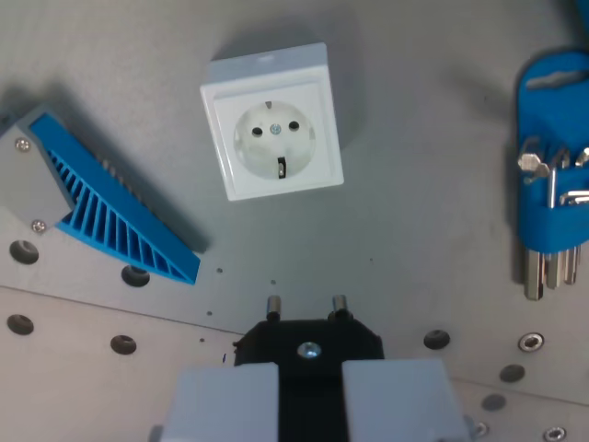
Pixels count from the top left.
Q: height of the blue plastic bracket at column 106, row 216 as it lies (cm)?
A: 3.3 cm.
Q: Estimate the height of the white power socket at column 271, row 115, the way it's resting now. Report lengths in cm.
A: 5.3 cm.
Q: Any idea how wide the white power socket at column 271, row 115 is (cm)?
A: 5.8 cm.
